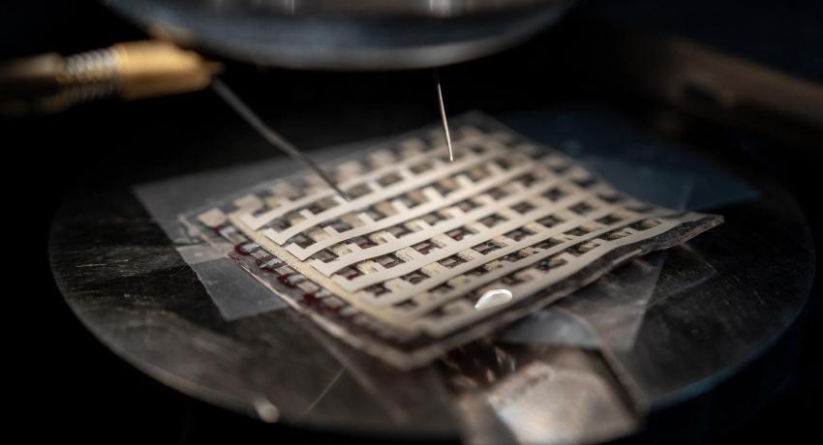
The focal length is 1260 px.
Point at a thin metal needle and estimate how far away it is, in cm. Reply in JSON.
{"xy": [269, 133], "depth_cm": 16.4}
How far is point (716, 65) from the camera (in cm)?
18.9
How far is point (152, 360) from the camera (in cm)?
13.0
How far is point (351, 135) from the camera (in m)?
0.181
